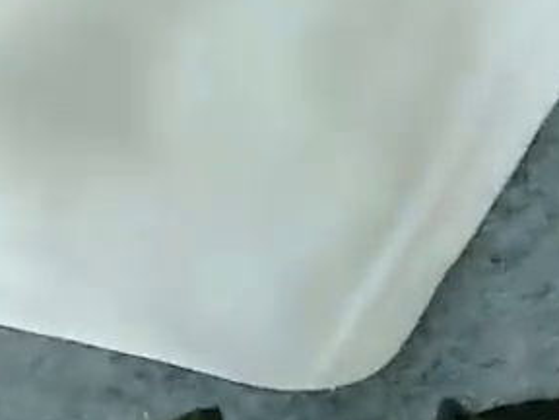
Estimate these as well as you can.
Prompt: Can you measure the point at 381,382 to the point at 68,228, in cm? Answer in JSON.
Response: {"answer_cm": 7.7}

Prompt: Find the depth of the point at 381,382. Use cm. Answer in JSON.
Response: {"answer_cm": 18.8}

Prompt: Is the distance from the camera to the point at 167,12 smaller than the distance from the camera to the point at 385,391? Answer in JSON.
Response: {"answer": true}

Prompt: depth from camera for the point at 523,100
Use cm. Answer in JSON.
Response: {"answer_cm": 15.2}

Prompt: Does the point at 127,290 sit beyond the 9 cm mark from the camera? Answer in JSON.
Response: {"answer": true}

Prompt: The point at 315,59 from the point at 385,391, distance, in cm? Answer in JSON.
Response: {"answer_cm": 8.2}

